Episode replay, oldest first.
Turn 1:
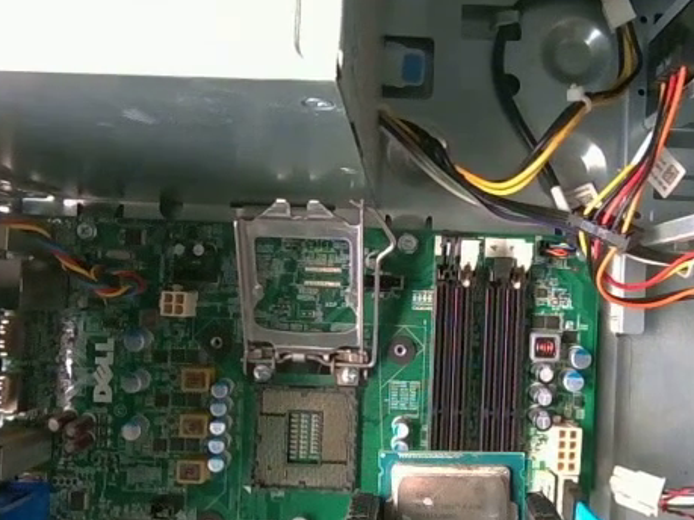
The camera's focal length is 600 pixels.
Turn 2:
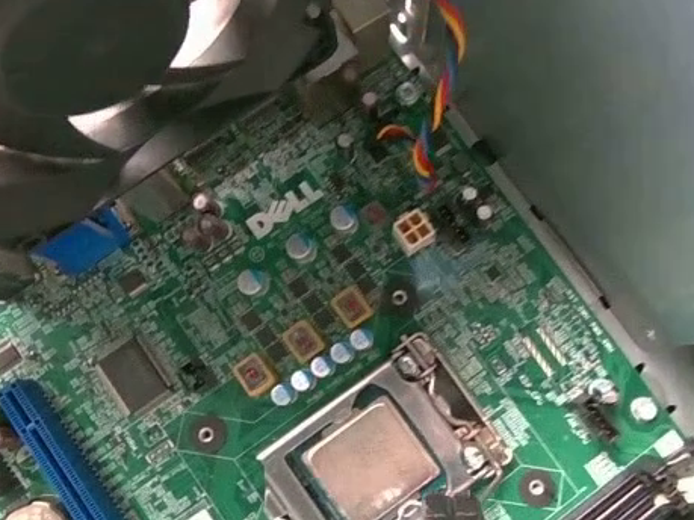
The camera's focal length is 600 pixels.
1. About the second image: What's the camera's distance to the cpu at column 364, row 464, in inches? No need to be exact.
7 inches
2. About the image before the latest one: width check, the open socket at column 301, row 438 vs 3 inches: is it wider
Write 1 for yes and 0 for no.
0
